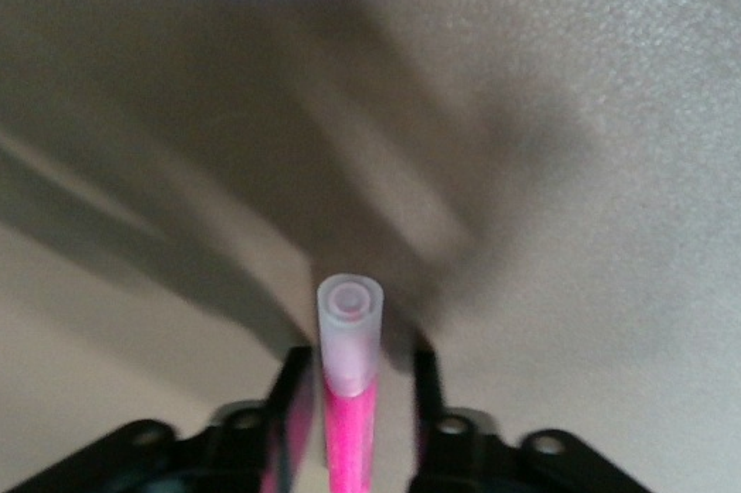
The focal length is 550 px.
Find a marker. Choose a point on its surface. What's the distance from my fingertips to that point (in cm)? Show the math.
Where the fingertips would meet: pixel (359, 404), depth ≈ 16.4 cm
Marker: pixel (348, 420), depth ≈ 15.8 cm
Ahead = object depth − fingertip depth = 15.8 − 16.4 = -0.6 cm
Right of the fingertips ≈ -0.3 cm
Down from the fingertips ≈ 0.2 cm
Total distance = √(ahead² + right² + down²) = √((-0.6)² + (-0.3)² + 0.2²) = 0.7 cm
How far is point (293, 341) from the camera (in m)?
0.156
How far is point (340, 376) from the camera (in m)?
0.144
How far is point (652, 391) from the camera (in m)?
0.162
